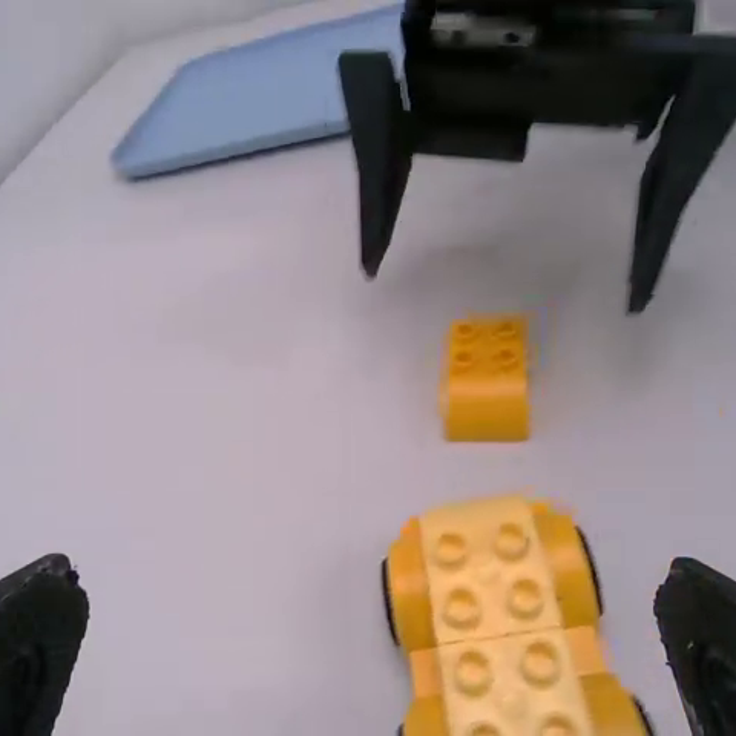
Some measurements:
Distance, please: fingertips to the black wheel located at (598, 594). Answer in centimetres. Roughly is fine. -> 11 centimetres
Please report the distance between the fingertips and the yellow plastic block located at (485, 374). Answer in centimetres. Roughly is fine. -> 15 centimetres
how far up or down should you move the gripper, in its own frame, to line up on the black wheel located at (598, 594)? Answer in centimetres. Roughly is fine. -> 6 centimetres down
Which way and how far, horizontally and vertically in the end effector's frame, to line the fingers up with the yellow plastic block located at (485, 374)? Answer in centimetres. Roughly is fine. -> 5 centimetres right, then 3 centimetres down
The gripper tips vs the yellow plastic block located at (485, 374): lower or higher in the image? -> lower
